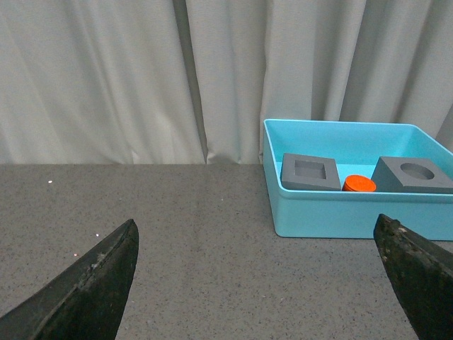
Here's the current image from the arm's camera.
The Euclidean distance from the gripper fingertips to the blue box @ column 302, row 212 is 32.8 cm.
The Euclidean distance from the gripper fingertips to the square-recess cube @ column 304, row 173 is 39.0 cm.
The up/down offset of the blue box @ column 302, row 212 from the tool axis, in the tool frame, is 18.7 cm down.
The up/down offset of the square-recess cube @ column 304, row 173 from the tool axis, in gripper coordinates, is 16.8 cm down.
